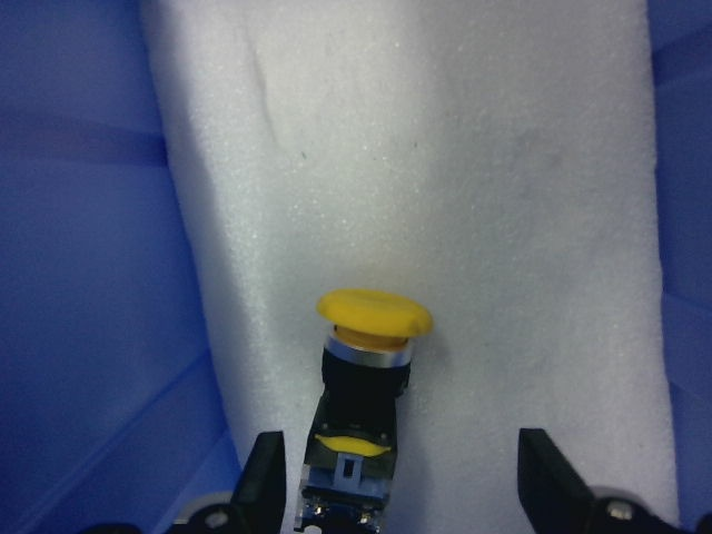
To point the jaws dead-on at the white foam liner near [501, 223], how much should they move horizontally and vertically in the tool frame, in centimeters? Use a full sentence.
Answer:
The sideways and vertical offset from the gripper's axis to the white foam liner near [501, 223] is 3.8 centimeters right and 7.1 centimeters up.
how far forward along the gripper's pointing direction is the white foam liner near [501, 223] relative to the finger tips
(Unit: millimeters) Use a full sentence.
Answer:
The forward offset of the white foam liner near [501, 223] from the gripper's fingertips along the gripper's axis is 32 millimeters.
